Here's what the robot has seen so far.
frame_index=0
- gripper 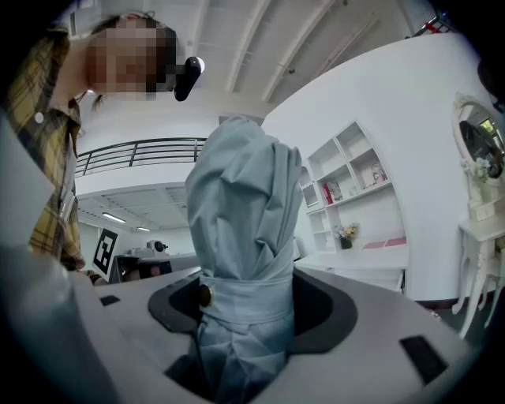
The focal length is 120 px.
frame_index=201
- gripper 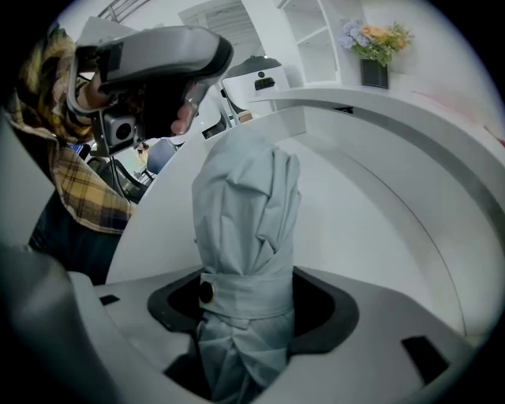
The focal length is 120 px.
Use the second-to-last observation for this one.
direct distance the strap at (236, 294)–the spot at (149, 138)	12 feet.
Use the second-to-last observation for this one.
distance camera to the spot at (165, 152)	7 feet.
